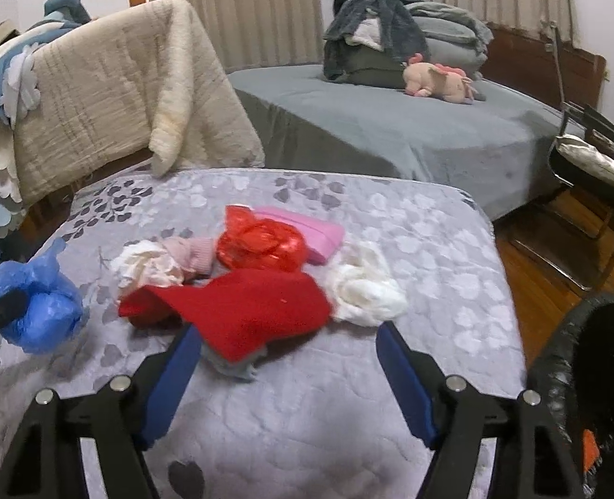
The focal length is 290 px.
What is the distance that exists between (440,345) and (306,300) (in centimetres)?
10.0

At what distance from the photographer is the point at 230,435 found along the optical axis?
0.14 m

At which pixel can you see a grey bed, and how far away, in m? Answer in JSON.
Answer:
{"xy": [382, 124], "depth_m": 0.623}

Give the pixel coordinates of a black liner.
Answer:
(607, 369)

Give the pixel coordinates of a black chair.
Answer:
[586, 175]

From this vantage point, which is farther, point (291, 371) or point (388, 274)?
point (388, 274)

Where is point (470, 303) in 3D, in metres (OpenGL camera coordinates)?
(0.130, -0.042, -0.198)

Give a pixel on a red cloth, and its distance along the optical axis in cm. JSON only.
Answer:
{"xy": [241, 308], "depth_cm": 14.5}

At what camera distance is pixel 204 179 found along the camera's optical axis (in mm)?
364

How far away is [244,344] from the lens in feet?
0.46

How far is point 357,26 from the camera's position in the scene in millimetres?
1003

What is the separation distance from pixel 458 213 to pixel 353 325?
0.19 meters

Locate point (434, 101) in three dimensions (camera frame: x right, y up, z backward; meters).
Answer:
(0.486, 0.554, -0.897)

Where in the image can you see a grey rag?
[236,364]

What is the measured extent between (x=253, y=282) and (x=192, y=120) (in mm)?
439

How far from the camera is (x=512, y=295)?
796 mm

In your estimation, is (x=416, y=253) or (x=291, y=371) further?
(x=416, y=253)

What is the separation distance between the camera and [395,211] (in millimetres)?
296

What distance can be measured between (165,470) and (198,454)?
0.03 meters

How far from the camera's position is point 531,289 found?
31.49 inches

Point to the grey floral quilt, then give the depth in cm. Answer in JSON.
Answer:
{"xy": [288, 439], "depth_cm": 13.9}

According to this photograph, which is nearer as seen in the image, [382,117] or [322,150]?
[382,117]

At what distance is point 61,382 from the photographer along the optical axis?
5.92 inches
